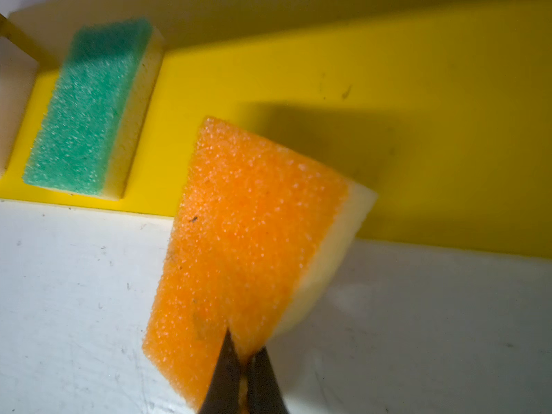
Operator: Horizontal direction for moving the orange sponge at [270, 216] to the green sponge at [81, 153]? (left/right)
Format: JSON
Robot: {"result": "left"}
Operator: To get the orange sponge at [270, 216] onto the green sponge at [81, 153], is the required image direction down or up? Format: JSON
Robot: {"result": "up"}
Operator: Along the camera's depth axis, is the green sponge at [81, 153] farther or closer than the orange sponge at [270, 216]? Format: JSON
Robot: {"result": "farther"}
